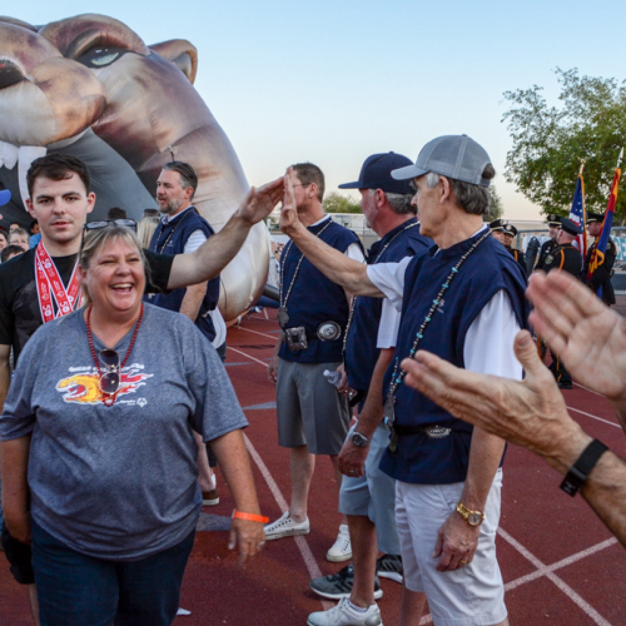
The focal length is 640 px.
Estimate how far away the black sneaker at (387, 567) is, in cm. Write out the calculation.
Edge pixels: (399, 555), (399, 583)
Real size parallel to the image plane ≈ 16.7 cm
Size in pixels = 583 - 555 = 28 px
Depth = focal length · real size / size in pixels = 640 · 16.7 / 28 = 381.7 cm
